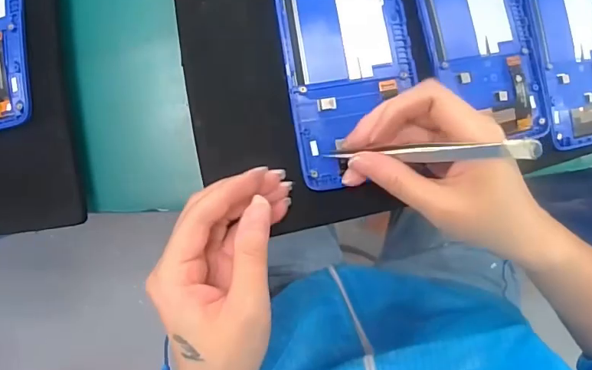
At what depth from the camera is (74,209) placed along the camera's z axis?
0.263 meters

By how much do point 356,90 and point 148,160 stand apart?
0.135m

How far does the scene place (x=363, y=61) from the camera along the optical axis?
0.922ft

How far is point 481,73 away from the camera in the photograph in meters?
0.288

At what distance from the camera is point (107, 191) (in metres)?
0.284

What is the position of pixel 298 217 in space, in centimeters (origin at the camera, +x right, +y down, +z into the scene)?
(0.2, 2.1, 30.4)

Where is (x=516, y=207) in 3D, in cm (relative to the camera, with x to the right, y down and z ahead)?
(11.8, 1.5, 23.5)

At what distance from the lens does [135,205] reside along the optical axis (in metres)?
0.284

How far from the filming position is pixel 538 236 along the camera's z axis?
0.791 ft

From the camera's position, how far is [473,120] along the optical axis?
0.737 ft

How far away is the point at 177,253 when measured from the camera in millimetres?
227

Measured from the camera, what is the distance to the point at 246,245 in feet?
0.763

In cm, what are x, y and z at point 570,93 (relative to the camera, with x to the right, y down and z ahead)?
(19.7, -6.0, 29.3)
